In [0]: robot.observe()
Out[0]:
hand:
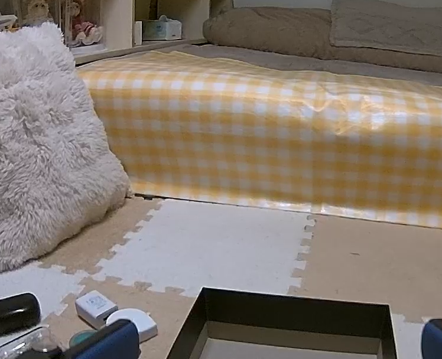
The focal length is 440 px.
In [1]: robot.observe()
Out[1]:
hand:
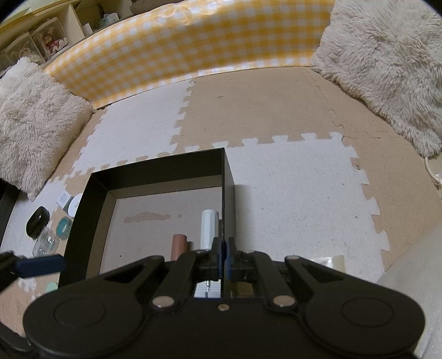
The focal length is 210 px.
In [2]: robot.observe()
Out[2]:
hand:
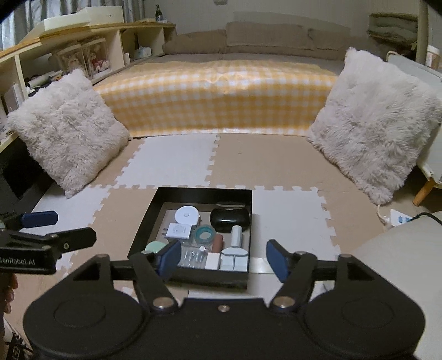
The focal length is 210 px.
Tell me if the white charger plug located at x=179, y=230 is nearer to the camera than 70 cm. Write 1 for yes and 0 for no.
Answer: 1
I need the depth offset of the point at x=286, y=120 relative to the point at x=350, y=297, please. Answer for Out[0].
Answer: ~17.9 cm
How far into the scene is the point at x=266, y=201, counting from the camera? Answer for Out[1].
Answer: ~25.0 cm
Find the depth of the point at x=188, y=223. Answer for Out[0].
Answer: ~76.2 cm
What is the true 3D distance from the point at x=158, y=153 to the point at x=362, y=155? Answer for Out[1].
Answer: ~33.7 cm
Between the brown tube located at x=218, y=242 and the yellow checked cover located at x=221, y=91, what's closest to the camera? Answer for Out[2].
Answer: the brown tube
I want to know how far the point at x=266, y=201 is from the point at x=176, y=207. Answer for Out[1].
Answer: ~11.7 cm
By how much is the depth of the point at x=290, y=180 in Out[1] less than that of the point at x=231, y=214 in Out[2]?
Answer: 14.7 cm
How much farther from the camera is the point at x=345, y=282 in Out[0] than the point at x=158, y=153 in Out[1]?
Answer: 23.0 cm
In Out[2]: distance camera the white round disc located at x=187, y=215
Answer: ~42.6 cm
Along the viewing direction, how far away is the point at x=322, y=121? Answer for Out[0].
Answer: ~70.6 cm
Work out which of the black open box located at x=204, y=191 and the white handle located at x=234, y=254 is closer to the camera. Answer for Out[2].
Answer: the white handle
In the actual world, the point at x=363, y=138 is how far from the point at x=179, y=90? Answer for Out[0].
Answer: ~33.1 cm
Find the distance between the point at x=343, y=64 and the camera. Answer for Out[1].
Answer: ~30.9 cm
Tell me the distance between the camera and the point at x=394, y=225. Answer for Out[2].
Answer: ~35.6 cm
